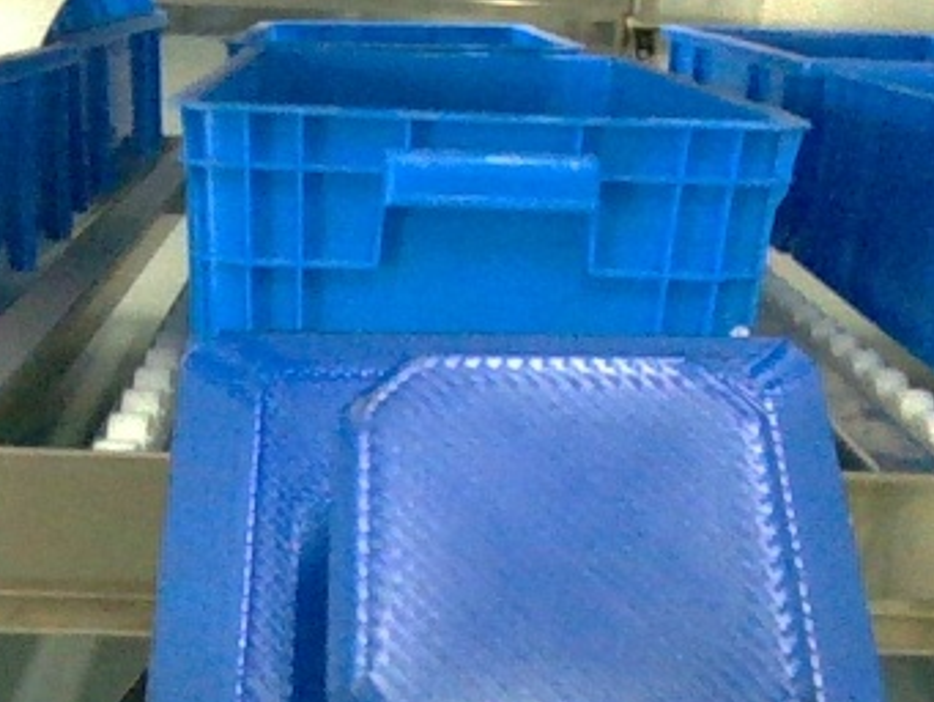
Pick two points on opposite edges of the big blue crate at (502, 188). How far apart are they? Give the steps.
Real size ≈ 29.9 cm
Edges: (190, 190), (784, 187)
Apparent size = √((784 − 190)² + (190 − 187)²) = 594 px
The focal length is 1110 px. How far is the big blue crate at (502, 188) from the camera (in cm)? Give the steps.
Distance = focal length × real size / apparent size = 1110 × 29.9 / 594 = 55.9 cm
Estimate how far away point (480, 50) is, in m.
0.93
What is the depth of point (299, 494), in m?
0.07
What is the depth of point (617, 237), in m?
0.56
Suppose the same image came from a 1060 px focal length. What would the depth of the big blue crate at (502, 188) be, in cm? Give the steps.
Distance = focal length × real size / apparent size = 1060 × 29.9 / 594 = 53.4 cm
